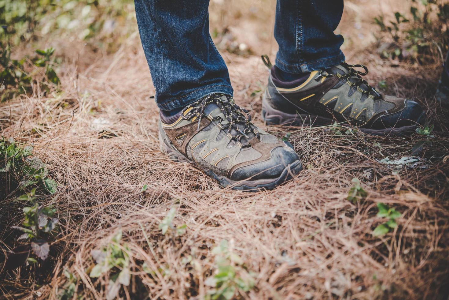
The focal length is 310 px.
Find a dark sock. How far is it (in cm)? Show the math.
Position in the image: (287, 82)
Edge pixels: (271, 77), (307, 79)
Size in pixels = sqrt((307 - 271)^2 + (79 - 77)^2) = 36 px
Physical size ≈ 7.4 cm
Depth = focal length * physical size / size in pixels = 310 * 7.4 / 36 = 63.7 cm
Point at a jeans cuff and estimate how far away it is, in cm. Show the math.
Position in the image: (195, 96)
Edge pixels: (159, 107), (231, 87)
Size in pixels = sqrt((231 - 159)^2 + (107 - 87)^2) = 75 px
Physical size ≈ 13.4 cm
Depth = focal length * physical size / size in pixels = 310 * 13.4 / 75 = 55.4 cm
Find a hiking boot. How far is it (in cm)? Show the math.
Position in the image: (337, 101)
Edge pixels: (266, 92), (425, 114)
Size in pixels = sqrt((425 - 266)^2 + (114 - 92)^2) = 161 px
Physical size ≈ 31.9 cm
Depth = focal length * physical size / size in pixels = 310 * 31.9 / 161 = 61.4 cm
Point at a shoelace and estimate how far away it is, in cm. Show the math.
Position in the image: (228, 113)
Edge pixels: (191, 104), (259, 134)
Size in pixels = sqrt((259 - 191)^2 + (134 - 104)^2) = 74 px
Physical size ≈ 13.2 cm
Depth = focal length * physical size / size in pixels = 310 * 13.2 / 74 = 55.3 cm
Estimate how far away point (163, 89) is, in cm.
52.7
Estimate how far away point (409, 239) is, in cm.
38.6
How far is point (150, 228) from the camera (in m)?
0.44
